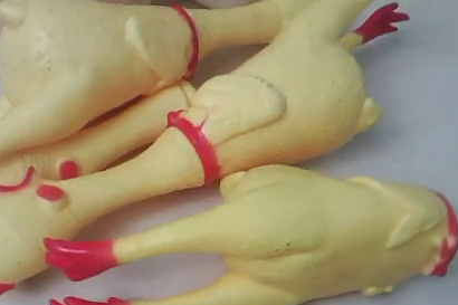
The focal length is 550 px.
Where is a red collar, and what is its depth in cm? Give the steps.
Location: (451, 241)
Edges: (444, 275), (449, 202)
Size in the image = √((449 - 444)² + (275 - 202)²) = 73 px
Actual size ≈ 4.2 cm
Depth = focal length × actual size / size in the image = 550 × 4.2 / 73 = 31.6 cm
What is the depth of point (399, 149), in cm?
41.1
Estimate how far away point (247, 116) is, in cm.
31.0
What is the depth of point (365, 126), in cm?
34.6
